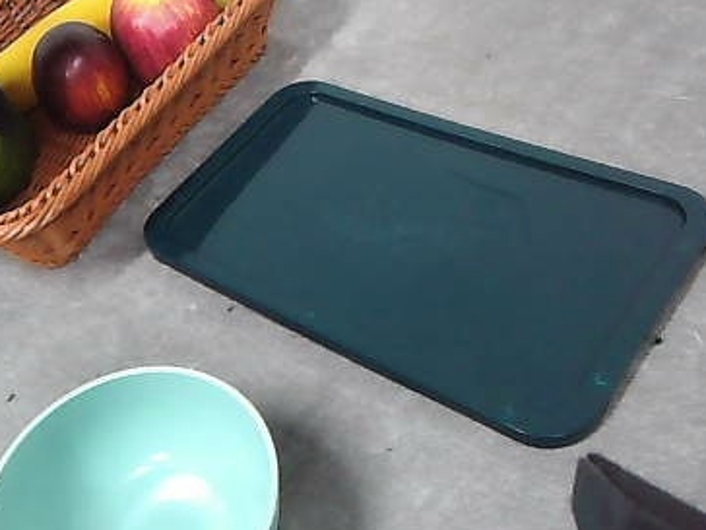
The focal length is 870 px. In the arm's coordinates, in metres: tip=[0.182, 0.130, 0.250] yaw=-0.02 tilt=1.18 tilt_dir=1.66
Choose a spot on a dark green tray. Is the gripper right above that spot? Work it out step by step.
Dark green tray: at (497, 272)
Spot straight below the gripper: below the picture
Gap right in the picture ≈ 0.067 m
Gap up in the picture ≈ 0.241 m
Picture right, in the arm's axes = (cos(yaw), sin(yaw)) = (cos(-0.02), sin(-0.02)) = (1.000, -0.020)
Picture up, in the arm's axes = (-sin(yaw), cos(yaw)) = (0.020, 1.000)
Move = gap right * picture right + gap up * picture up = 0.067 * (1.000, -0.020) + 0.241 * (0.020, 1.000) = (0.072, 0.240) m
Target = tip + move = (0.182, 0.130) + (0.072, 0.240) = (0.254, 0.370) m
Length of the move = sqrt(0.072^2 + 0.240^2) = 0.251 m
Lined up (within 0.02 m)? 0.251 >= 0.02, so no
